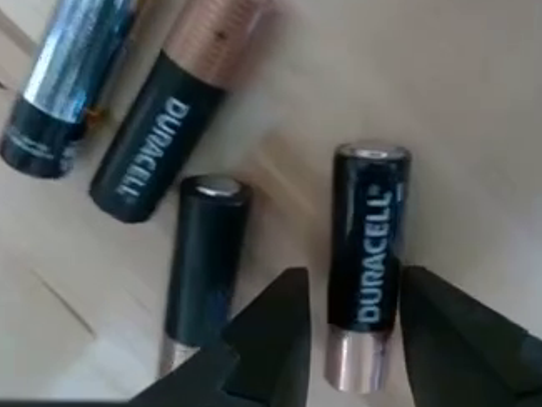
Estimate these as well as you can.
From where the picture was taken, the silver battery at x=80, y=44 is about nine centimetres away.
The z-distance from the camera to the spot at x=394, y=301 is ten centimetres.
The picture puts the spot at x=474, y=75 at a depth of nine centimetres.
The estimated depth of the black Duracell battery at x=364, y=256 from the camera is nine centimetres.
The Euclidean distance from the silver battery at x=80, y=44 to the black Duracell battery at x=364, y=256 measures six centimetres.
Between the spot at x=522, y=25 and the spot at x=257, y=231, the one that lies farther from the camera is the spot at x=257, y=231.
